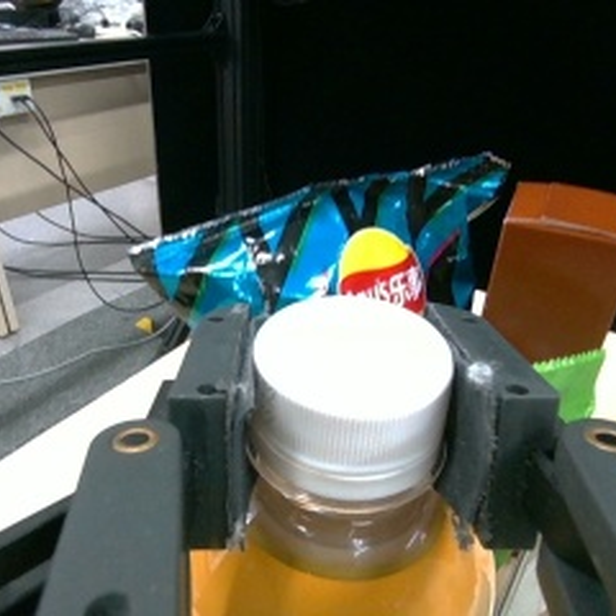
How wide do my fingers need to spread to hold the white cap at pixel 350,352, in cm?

~2.7 centimetres.

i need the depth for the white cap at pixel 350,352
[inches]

~3.3 inches.

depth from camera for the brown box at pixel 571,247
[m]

~0.211 metres.

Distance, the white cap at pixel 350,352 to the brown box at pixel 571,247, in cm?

~16.2 centimetres.

